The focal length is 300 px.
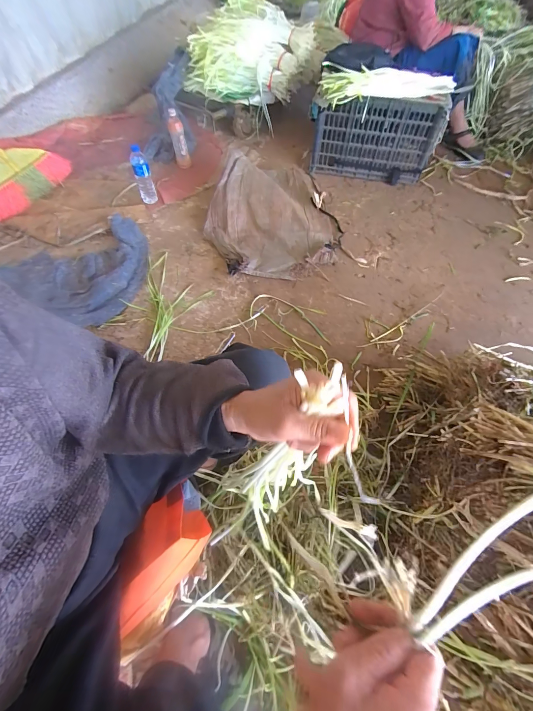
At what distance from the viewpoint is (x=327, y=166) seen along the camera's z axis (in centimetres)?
142.4

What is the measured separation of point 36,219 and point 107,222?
1.009ft

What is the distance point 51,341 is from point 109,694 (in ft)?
1.16

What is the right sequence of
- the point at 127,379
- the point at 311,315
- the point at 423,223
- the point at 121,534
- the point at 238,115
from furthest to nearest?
the point at 238,115 > the point at 423,223 > the point at 311,315 > the point at 121,534 > the point at 127,379

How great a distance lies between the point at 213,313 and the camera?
1.00m

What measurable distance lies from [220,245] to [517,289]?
42.57 inches

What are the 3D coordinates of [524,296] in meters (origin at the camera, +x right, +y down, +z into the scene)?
(0.905, -0.206, 1.067)

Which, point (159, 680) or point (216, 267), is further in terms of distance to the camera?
point (216, 267)

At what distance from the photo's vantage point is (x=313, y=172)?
1.43 metres

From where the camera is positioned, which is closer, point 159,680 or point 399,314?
point 159,680

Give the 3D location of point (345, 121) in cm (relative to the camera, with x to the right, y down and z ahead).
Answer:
(32.8, -97.5, 127.9)

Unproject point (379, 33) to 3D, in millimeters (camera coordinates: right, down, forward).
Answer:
(477, -1356, 1297)

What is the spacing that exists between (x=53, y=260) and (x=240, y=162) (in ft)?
2.71

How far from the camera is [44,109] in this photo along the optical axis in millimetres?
1574

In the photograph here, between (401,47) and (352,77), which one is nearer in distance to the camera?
(352,77)

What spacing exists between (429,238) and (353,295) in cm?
47.0

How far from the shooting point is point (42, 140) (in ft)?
4.88

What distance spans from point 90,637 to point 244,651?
36.0 centimetres

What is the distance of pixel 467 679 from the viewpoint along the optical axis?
410 mm

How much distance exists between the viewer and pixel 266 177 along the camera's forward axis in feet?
4.28

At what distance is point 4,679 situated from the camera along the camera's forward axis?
0.23 metres

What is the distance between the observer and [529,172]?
1500 millimetres

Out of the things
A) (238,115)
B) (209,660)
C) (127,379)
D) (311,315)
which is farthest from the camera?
(238,115)
